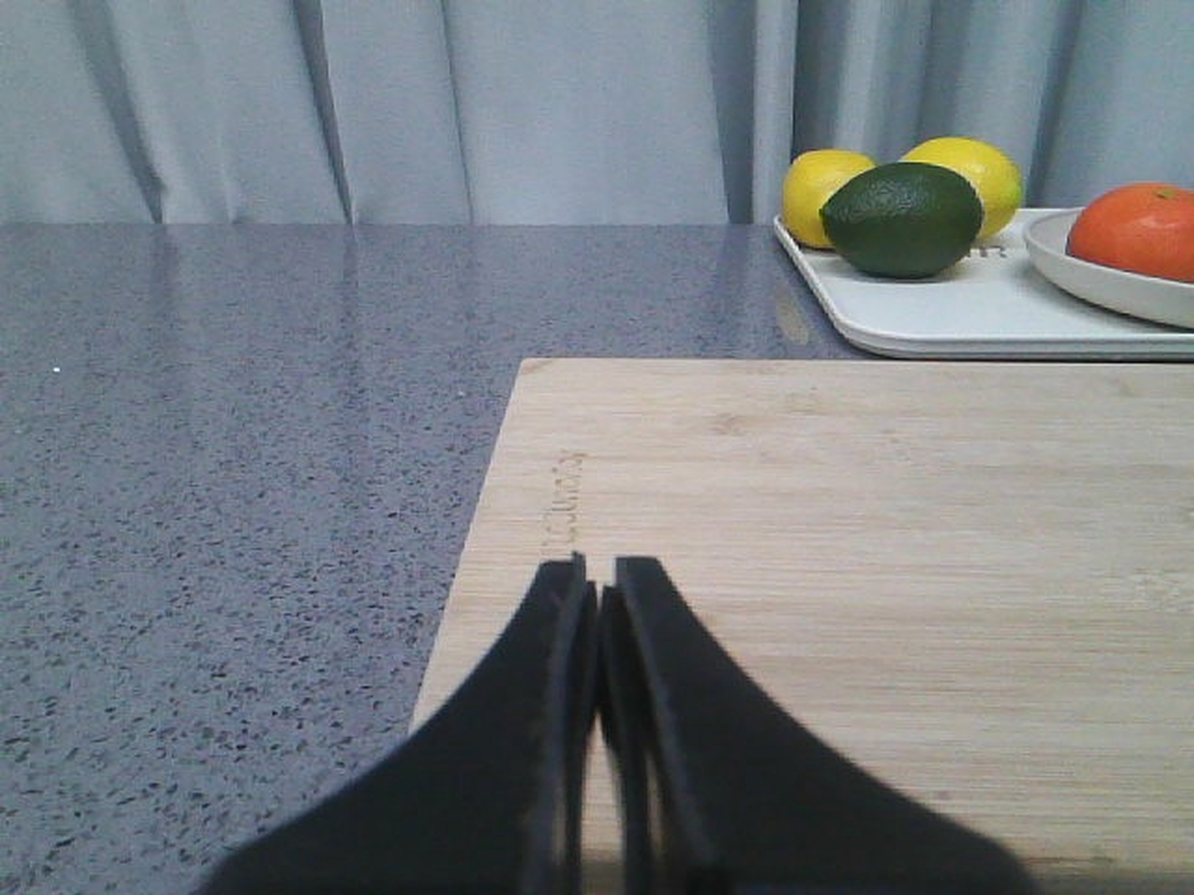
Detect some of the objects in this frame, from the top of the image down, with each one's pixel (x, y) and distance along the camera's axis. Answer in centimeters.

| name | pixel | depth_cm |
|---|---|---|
| yellow lemon | [814, 176] | 57.3 |
| yellow lemon | [997, 179] | 56.8 |
| red tomato | [1140, 228] | 45.0 |
| white plate | [1170, 302] | 43.7 |
| white plate | [995, 302] | 49.2 |
| wooden cutting board | [972, 582] | 24.4 |

